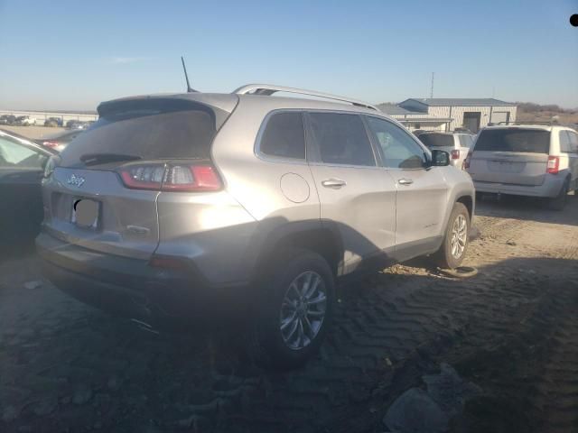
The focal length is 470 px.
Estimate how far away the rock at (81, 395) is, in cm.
286.1
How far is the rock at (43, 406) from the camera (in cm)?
274.4
